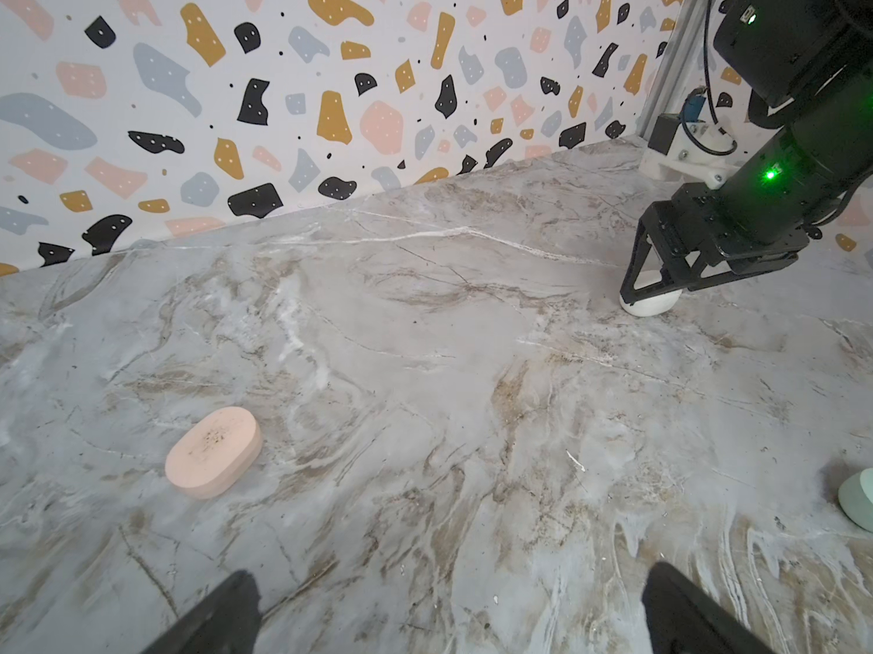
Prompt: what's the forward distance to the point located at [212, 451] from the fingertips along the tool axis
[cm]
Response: Estimated 14.4 cm.

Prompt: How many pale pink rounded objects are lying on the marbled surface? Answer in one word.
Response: One

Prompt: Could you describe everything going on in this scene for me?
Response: A black robotic arm with a glowing green light reaches in from the right and grips a small white object on a marble-patterned surface. A pale pink, rounded object lies on the left, and part of a pale green one shows at the right edge. Behind them is a white wall covering with colourful terrazzo-style shapes, and two blurry dark gripper tips show at the bottom.

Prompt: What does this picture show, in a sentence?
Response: It shows a robotic arm holding a small white object on a marble-patterned surface in front of a colourful speckled backdrop.

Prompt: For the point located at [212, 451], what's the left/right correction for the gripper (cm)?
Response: Something like 14.9 cm left.

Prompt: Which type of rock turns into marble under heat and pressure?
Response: Limestone

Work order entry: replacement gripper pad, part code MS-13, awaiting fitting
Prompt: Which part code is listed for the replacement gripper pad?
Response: The part code listed is MS-13.

